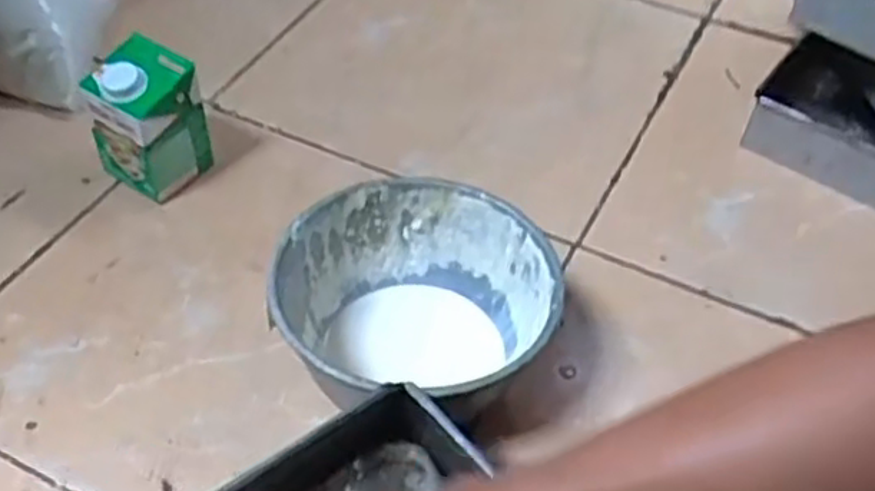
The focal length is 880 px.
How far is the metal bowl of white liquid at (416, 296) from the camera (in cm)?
64.2
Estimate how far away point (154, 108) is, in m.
0.747
